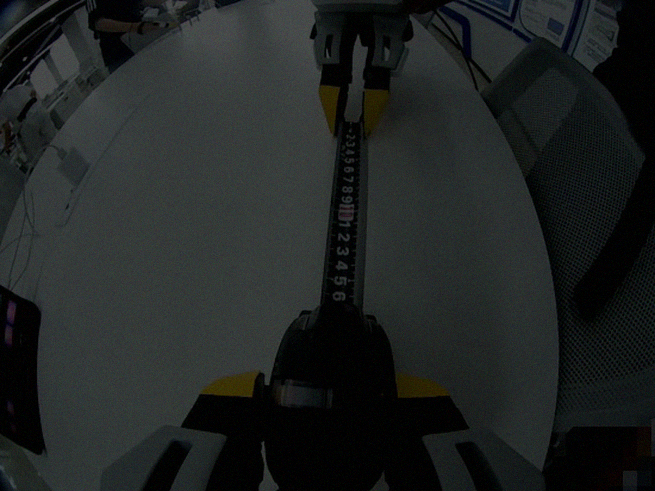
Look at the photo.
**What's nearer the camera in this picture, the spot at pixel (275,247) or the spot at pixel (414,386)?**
spot at pixel (414,386)

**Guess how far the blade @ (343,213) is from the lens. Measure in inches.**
7.6

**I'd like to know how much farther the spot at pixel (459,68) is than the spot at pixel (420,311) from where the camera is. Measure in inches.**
6.0

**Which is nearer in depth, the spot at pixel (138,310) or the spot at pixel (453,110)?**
spot at pixel (138,310)

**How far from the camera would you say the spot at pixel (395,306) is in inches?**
6.8

